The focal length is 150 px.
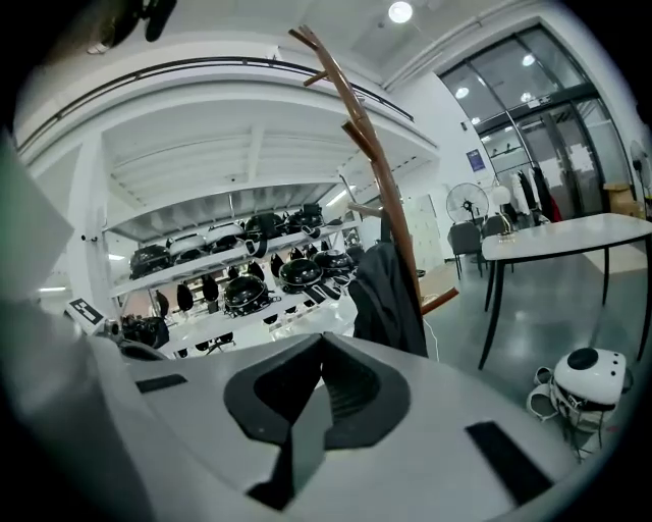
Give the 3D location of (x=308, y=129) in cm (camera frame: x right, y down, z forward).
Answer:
(-27.2, -182.8, 180.0)

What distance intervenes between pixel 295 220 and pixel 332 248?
74.1cm

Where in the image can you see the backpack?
(389,297)

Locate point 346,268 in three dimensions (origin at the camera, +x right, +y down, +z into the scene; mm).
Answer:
(167, 85, 1299)

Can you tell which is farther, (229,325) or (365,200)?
(365,200)

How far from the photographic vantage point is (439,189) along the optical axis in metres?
3.086

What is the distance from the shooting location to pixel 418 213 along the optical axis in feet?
11.539

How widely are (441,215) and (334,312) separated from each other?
357.8 cm

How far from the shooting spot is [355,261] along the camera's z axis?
135.1 cm

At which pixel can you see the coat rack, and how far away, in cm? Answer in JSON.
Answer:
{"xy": [372, 154], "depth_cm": 24.5}

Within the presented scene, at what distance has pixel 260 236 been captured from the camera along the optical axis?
3.289ft

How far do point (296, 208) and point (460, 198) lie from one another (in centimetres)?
301.2

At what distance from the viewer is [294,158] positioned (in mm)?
2388

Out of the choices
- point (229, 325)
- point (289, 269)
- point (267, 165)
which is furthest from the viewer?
point (267, 165)

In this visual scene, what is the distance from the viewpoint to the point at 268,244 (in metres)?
0.959

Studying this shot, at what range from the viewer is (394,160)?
3.305 metres

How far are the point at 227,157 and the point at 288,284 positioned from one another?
2.093 meters

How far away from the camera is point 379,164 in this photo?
0.254m
